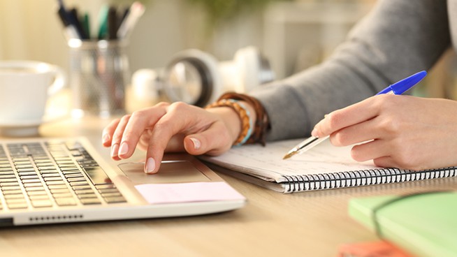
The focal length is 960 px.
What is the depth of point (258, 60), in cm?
124.7
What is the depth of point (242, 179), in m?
0.800
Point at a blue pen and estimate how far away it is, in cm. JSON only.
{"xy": [387, 90], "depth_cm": 81.2}
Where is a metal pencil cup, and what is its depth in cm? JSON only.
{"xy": [98, 77], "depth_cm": 117.5}
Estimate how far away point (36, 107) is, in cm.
106.7
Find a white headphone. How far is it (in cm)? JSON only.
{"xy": [207, 76], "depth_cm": 121.5}
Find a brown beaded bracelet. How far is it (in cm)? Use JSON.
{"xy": [259, 116], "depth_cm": 93.5}
